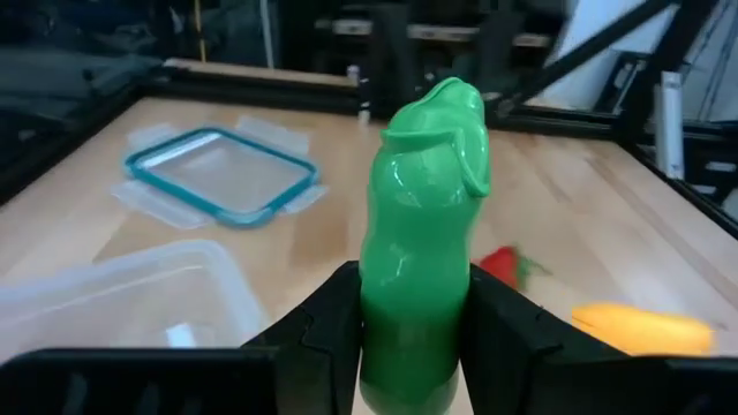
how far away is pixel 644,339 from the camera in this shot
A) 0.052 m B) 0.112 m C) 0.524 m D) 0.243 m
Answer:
D) 0.243 m
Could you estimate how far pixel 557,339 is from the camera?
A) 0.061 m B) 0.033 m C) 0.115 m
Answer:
A) 0.061 m
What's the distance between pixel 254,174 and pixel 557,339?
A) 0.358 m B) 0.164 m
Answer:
A) 0.358 m
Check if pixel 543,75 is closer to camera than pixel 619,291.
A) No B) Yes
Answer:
A) No
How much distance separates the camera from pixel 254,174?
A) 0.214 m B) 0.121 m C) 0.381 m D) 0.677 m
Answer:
C) 0.381 m
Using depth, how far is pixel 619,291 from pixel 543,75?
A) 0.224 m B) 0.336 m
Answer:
B) 0.336 m
